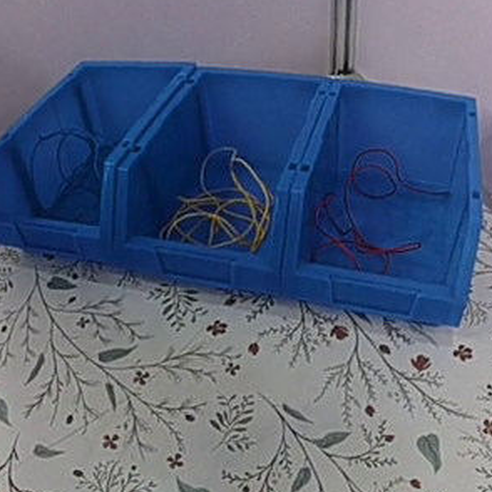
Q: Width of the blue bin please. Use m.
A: 0.149 m
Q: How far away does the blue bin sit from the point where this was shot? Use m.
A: 0.450 m
